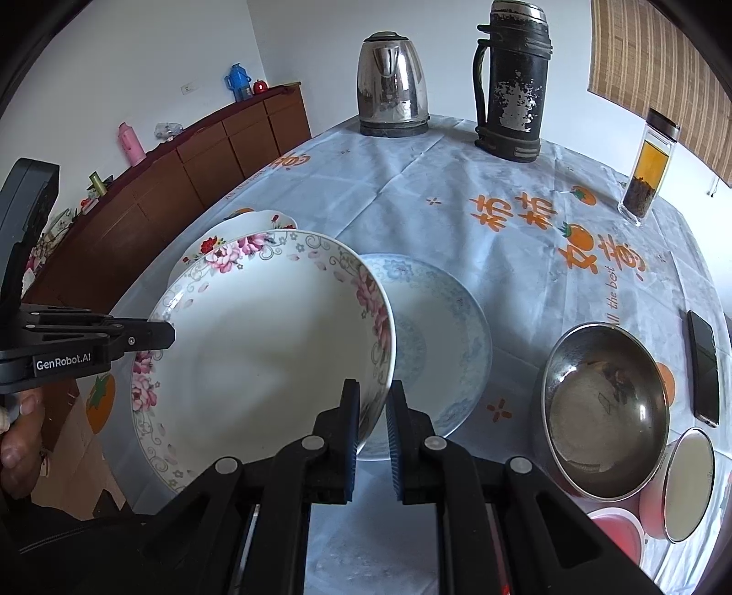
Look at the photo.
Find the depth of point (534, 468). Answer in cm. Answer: 6.0 centimeters
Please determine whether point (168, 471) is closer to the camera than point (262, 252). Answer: Yes
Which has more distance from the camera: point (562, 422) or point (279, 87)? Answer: Point (279, 87)
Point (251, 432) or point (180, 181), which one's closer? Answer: Point (251, 432)
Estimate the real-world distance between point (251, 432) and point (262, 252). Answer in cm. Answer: 11.8 centimeters
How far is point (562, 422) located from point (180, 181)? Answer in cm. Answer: 211.0 centimeters
